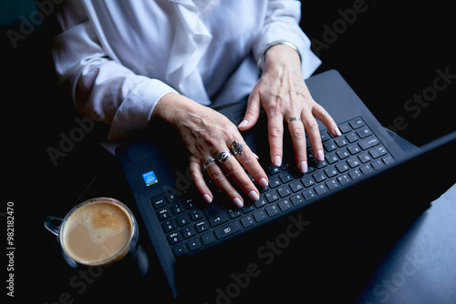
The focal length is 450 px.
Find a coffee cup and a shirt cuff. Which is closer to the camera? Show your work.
Coffee cup: pixel (97, 233), depth ~ 57.7 cm
Shirt cuff: pixel (138, 107), depth ~ 69.1 cm
Compare the depths: 57.7 < 69.1
Answer: coffee cup
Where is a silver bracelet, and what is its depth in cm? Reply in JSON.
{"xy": [272, 45], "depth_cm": 76.6}
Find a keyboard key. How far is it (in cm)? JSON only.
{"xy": [227, 229], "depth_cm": 57.4}
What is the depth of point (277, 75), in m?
0.735
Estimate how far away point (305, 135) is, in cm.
66.7
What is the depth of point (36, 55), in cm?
81.9
